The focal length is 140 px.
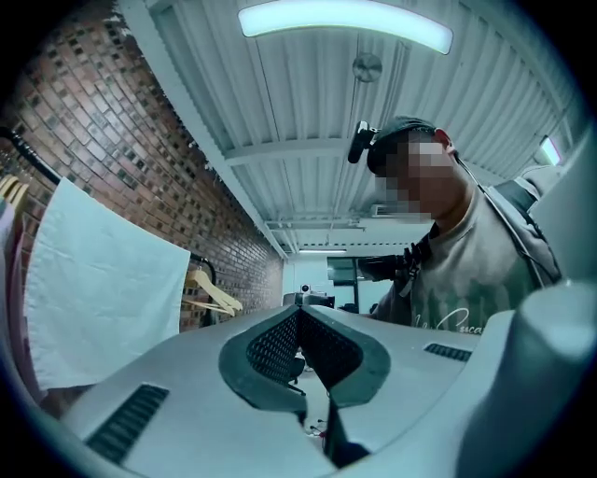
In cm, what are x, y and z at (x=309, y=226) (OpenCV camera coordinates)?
(23.4, -21.7, 286.0)

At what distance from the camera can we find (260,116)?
3.687 feet

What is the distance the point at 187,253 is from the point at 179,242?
0.493m

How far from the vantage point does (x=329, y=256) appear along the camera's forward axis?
14.088 feet

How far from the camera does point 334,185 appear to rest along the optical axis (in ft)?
6.693

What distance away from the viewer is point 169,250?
0.412 m

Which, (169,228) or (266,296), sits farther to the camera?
(266,296)

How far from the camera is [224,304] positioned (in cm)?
51.3

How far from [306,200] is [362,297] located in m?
3.410

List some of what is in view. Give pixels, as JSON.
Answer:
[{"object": "cloth", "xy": [93, 290]}]

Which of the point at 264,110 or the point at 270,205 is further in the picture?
the point at 270,205

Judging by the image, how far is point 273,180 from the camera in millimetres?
1979

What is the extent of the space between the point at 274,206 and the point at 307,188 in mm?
776

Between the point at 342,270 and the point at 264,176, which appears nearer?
the point at 264,176

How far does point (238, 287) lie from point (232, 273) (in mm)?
234

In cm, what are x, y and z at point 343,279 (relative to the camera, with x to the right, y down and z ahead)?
(139.6, 129.6, 406.9)

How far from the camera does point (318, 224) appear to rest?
2.874 metres

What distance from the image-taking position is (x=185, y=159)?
0.815 meters
